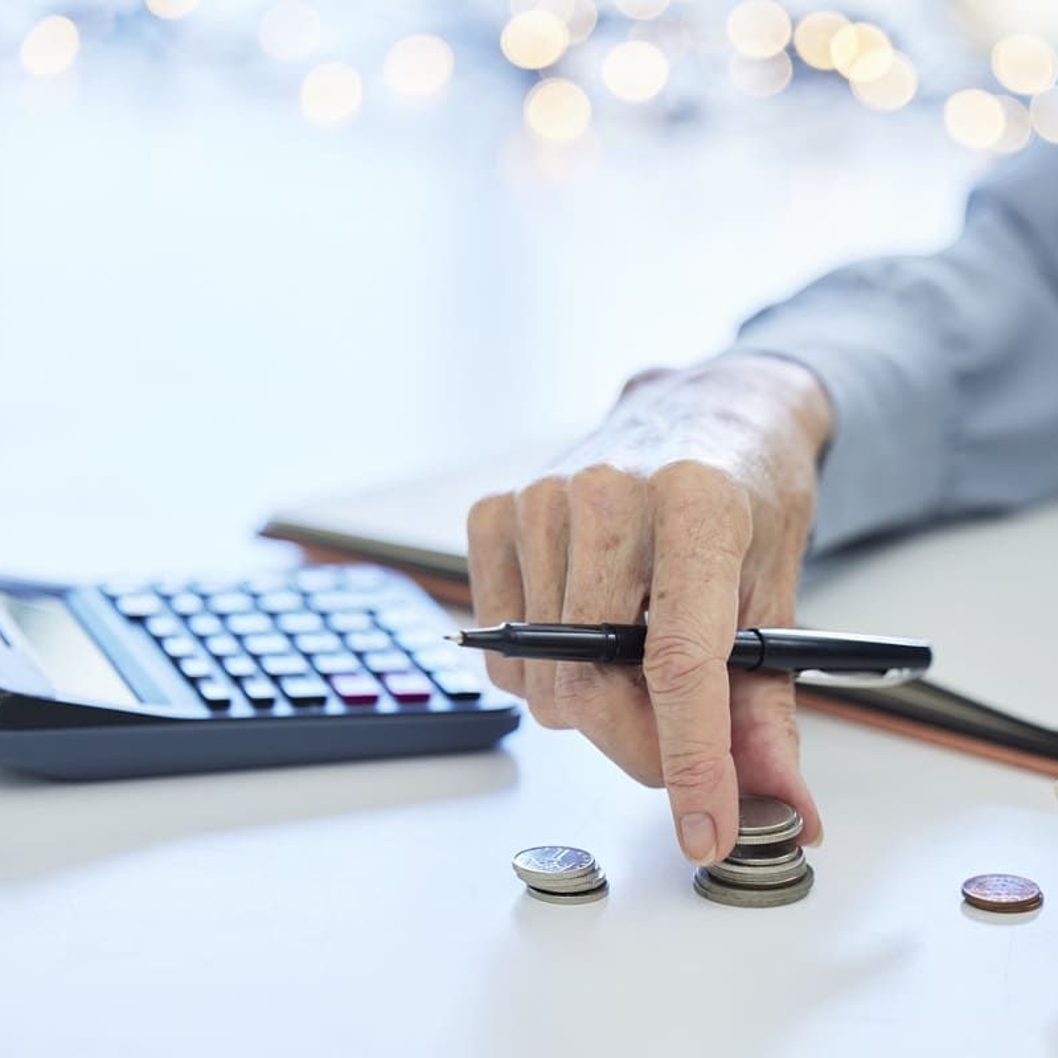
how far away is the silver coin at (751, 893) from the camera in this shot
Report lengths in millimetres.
About 727 millimetres from the camera.
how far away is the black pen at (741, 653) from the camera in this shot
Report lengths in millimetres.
About 768 millimetres from the camera.
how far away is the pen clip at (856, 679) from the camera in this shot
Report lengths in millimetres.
About 796 millimetres from the camera.
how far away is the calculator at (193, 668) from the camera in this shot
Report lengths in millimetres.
About 806 millimetres from the camera.
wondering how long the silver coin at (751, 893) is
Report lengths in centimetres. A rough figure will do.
3 centimetres end to end.
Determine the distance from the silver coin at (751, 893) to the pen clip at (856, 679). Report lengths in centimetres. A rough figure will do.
I'd say 9 centimetres.
